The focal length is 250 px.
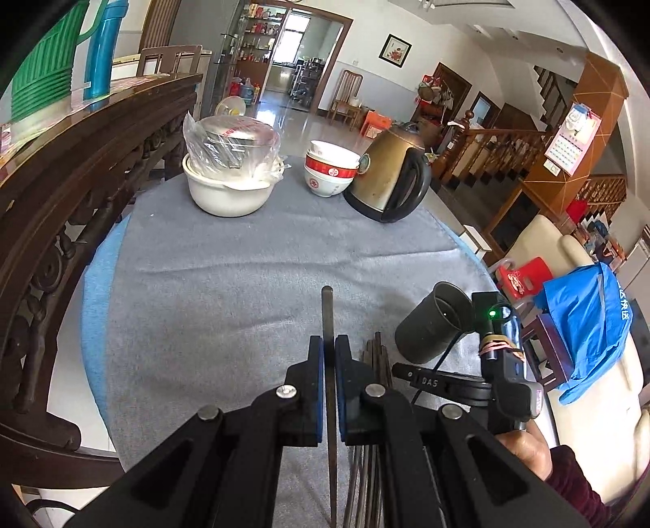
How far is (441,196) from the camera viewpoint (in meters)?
2.780

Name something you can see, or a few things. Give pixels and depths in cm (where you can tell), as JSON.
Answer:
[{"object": "carved dark wooden rail", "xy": [61, 195]}, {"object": "single dark chopstick", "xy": [327, 312]}, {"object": "plastic-wrapped lid", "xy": [229, 174], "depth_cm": 33.1}, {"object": "brass kettle", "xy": [390, 174], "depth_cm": 48.4}, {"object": "dark green utensil holder", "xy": [432, 325], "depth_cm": 28.4}]

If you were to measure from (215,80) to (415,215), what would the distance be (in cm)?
270.4

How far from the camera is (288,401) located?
70mm

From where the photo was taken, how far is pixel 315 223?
18.67 inches

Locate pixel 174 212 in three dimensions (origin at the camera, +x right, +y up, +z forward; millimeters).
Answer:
(-264, 117, 371)

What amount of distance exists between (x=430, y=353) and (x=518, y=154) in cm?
408.6

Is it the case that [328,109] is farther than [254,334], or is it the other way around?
[328,109]

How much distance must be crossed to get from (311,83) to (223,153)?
4.815 meters

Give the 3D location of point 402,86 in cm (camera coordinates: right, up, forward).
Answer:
(146.5, 362.6, 349.7)

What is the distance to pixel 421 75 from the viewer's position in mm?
3302

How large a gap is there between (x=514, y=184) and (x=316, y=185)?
3685 millimetres

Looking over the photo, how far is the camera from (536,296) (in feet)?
3.839

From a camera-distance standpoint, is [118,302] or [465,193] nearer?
[118,302]

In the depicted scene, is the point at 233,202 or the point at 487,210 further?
the point at 487,210

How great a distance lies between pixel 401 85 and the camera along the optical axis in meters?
3.482

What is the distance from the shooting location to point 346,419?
6.8 centimetres

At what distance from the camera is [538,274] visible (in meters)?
1.341
